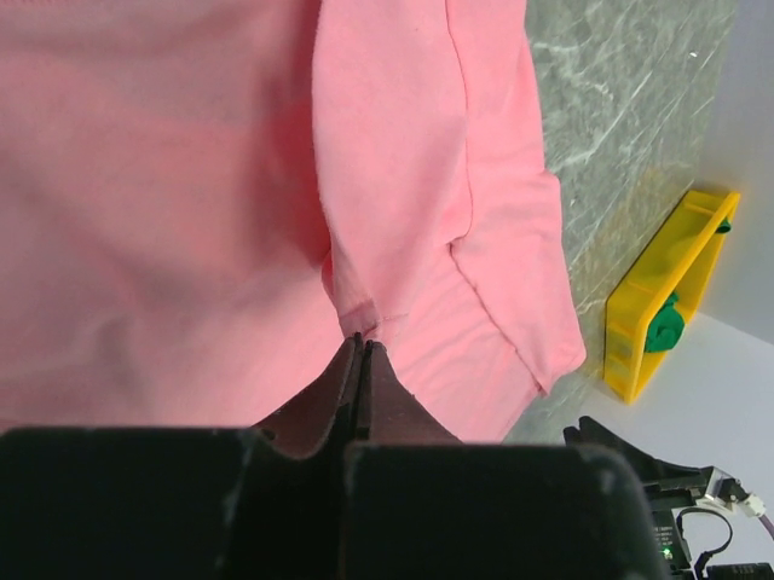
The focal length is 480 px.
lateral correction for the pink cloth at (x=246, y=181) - Left.
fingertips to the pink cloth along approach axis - 7.0 cm.
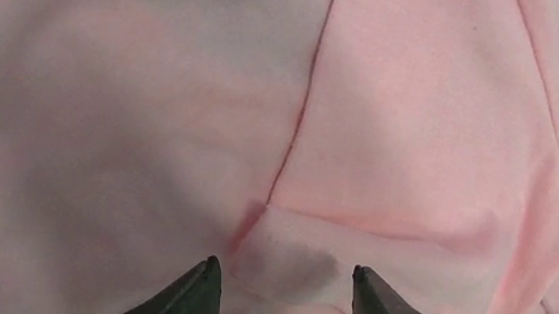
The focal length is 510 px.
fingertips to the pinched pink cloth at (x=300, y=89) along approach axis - 4.7 cm.
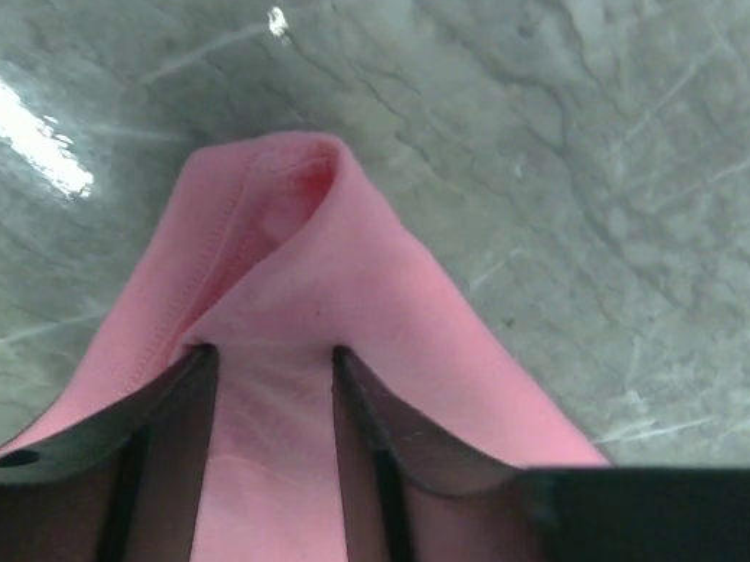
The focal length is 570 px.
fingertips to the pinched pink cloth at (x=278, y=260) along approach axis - 1.4 cm.
